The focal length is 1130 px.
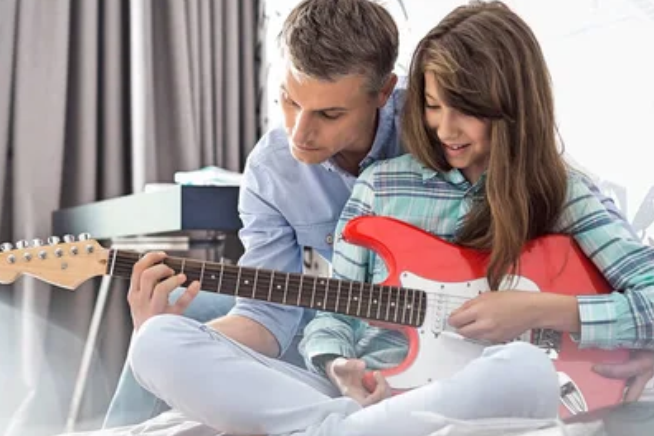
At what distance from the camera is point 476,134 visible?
128 cm

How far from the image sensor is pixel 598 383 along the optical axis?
4.02 feet

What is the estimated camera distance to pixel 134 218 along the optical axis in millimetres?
2197

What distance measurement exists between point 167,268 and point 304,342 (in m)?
0.18

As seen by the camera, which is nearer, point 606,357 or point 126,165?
point 606,357

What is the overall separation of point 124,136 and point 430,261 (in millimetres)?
1611

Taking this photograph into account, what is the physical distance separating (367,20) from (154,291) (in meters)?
0.42

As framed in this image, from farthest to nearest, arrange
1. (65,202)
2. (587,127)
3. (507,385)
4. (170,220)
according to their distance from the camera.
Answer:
(65,202) → (170,220) → (587,127) → (507,385)

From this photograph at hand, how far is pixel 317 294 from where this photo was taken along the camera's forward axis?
1234 millimetres

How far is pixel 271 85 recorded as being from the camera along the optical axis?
2743 millimetres

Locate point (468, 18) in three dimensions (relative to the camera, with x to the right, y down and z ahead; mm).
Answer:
(164, -231, 1318)

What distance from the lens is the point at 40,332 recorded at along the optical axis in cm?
257

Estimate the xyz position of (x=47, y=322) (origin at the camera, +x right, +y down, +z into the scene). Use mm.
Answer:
(-652, 244, 2596)

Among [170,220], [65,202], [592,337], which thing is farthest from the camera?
[65,202]

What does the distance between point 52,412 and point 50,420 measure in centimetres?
2

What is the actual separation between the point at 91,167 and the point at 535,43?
156cm

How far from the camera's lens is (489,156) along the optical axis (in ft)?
4.23

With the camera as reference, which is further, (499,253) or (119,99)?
(119,99)

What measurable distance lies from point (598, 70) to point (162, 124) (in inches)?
53.7

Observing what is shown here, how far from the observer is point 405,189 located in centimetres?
132

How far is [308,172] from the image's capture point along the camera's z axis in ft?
4.80

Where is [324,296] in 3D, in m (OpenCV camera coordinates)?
(0.00, 0.09, 1.23)

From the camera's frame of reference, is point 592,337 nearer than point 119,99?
Yes
